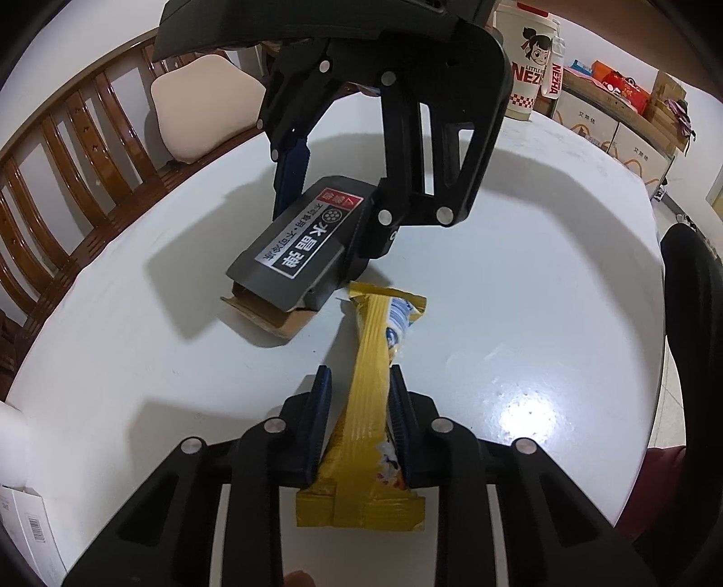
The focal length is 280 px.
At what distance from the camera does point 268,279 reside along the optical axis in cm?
13.2

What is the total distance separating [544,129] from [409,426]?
1.465 ft

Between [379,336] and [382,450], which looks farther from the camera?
[379,336]

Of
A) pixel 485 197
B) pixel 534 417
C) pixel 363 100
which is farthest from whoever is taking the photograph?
pixel 363 100

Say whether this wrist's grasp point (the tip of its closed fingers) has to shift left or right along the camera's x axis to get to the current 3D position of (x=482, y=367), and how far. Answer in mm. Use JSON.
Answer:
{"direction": "right", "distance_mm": 63}

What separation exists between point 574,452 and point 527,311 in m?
0.09

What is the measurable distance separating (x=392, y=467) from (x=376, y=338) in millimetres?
48

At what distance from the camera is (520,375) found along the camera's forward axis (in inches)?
4.89

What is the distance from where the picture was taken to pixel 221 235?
187 millimetres

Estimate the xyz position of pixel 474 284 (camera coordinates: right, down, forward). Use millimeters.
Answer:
(68, -11, 153)

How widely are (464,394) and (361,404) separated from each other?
0.07 m

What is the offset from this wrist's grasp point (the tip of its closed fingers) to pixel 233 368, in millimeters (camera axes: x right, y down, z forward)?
(-67, 0, 4)

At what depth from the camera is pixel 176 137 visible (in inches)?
23.98

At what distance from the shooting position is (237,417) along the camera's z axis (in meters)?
0.12

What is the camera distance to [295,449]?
0.232 feet

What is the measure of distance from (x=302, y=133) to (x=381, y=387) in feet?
0.42

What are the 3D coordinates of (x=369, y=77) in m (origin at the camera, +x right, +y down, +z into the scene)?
(0.004, -0.085, 0.079)

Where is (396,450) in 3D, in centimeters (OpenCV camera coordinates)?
(1.1, 4.3, 7.3)

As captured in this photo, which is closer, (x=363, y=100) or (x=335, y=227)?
(x=335, y=227)

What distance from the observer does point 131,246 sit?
0.19 meters

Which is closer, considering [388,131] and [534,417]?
[388,131]

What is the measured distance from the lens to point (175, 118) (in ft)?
1.91

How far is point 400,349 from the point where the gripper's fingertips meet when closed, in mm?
25

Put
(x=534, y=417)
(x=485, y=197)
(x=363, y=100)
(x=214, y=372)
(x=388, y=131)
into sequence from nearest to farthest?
(x=388, y=131)
(x=534, y=417)
(x=214, y=372)
(x=485, y=197)
(x=363, y=100)

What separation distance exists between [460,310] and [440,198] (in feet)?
0.24

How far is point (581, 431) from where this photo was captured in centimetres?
10.4

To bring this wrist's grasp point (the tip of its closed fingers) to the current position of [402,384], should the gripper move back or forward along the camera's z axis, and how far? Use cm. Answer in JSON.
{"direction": "back", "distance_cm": 3.4}
